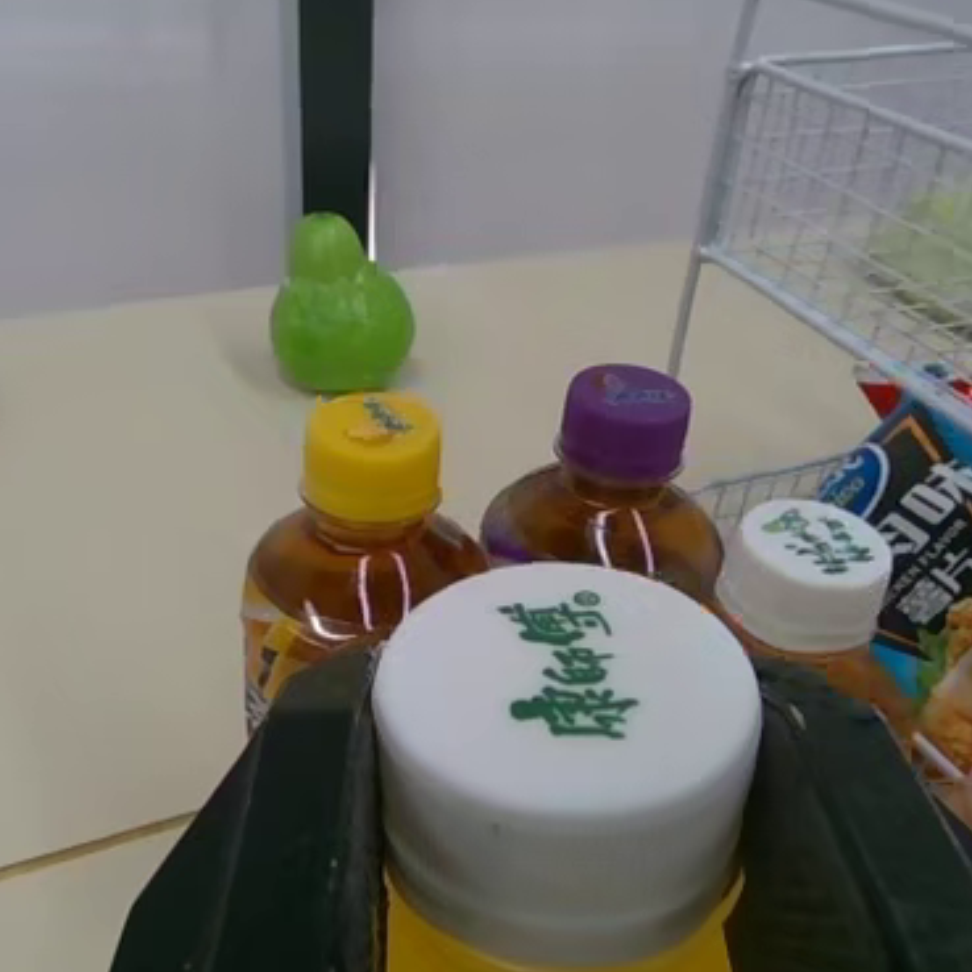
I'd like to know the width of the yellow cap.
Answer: 2.8 cm
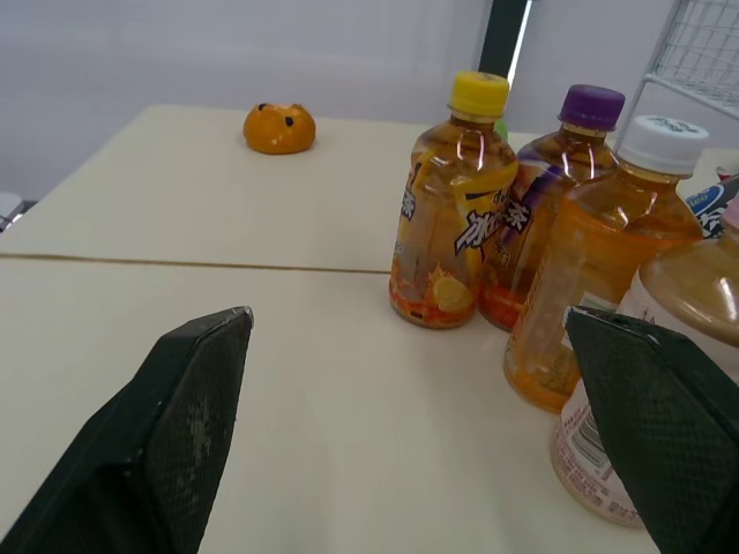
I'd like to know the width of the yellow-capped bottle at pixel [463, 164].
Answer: 5.5 cm
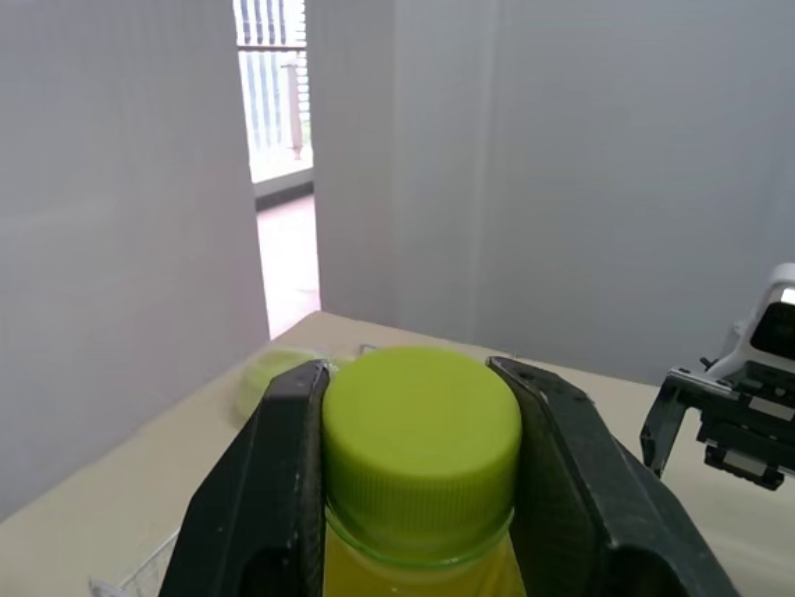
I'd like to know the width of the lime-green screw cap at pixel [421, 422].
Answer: 2.7 cm
